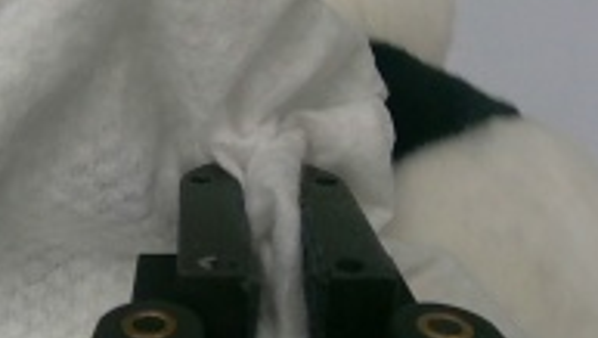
(1) i need the depth for the spot at pixel (274,29)
Answer in millimeters. Use a full sentence.
Solution: The scene depth at the spot at pixel (274,29) is 108 mm.
(2) What's the range from the camera to the spot at pixel (54,234)? Answer in millimeters. Use a full sentence.
Solution: The scene depth at the spot at pixel (54,234) is 102 mm.
(3) Estimate the distance that separates the spot at pixel (246,10) and the spot at pixel (54,234). Answer in millimeters. Use a full sentence.
Solution: The spot at pixel (246,10) and the spot at pixel (54,234) are 46 mm apart.
(4) The spot at pixel (246,10) — depth? Answer in millimeters. Tell me briefly.
Solution: The spot at pixel (246,10) sits 104 mm from the camera.
(5) From this vantage point, how far off is the spot at pixel (292,268)? Answer in millimeters. Tell me briefly.
Solution: The spot at pixel (292,268) sits 91 mm from the camera.
(6) Can you tell how far the spot at pixel (218,57) is from the camera? Answer in millimeters. Use a full sentence.
Solution: From the lens, the spot at pixel (218,57) is about 105 mm away.
(7) distance from the spot at pixel (292,268) to the spot at pixel (218,57)? Answer in millimeters. Use a full sentence.
Solution: The distance from the spot at pixel (292,268) to the spot at pixel (218,57) is 36 mm.
(8) Work out how far the spot at pixel (277,234) is from the spot at pixel (274,29). Answer in millimeters. Use a full sentence.
Solution: The straight-line distance between the spot at pixel (277,234) and the spot at pixel (274,29) is 34 mm.
